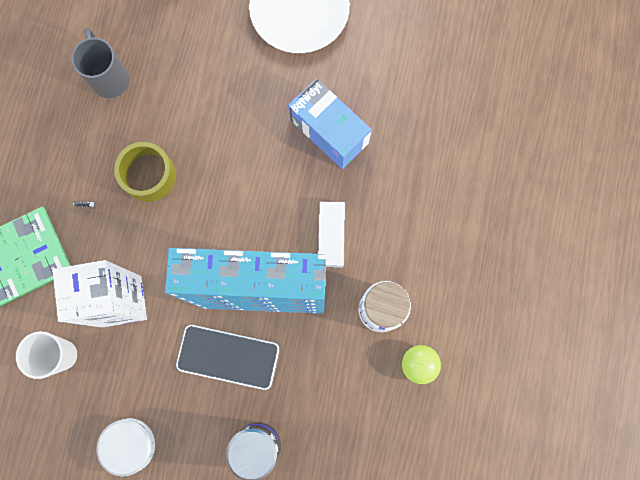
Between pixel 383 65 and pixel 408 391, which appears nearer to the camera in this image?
pixel 408 391

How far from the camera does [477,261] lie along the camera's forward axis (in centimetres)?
115.0

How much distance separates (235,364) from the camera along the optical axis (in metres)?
1.115

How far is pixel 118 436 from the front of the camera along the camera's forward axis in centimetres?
107.0

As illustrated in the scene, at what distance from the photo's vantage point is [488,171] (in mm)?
1176

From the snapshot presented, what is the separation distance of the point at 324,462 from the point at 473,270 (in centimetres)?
39.7

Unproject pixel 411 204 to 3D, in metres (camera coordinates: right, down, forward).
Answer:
(0.156, -0.060, 1.167)

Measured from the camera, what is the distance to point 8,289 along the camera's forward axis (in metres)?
1.136

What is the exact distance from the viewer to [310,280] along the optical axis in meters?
0.862

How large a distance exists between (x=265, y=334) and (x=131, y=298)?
0.223 metres

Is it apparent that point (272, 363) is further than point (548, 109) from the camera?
No

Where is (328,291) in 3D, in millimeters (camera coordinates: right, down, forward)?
(14, 86, 1142)

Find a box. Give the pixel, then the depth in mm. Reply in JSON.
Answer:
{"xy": [329, 123], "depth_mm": 1115}

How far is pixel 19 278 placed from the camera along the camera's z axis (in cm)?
113.9

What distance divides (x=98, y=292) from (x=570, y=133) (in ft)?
2.686

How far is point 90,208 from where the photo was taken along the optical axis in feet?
3.806

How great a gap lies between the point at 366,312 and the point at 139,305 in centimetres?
36.9
